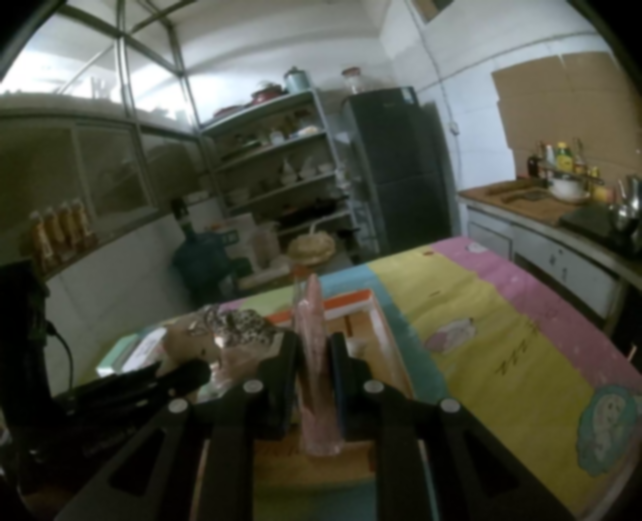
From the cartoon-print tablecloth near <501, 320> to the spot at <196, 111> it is 2.677m.
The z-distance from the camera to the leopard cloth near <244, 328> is 0.310m.
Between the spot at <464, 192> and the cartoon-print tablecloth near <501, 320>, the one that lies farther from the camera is the spot at <464, 192>.
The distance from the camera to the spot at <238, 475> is 0.043m.
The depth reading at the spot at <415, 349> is 0.236m.
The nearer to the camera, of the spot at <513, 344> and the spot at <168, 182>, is the spot at <513, 344>.
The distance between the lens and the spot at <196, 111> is 1.825m.
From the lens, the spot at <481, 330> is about 0.219m away.
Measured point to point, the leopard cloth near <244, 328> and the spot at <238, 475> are 0.278m apart.
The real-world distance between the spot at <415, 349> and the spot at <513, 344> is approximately 0.109m.
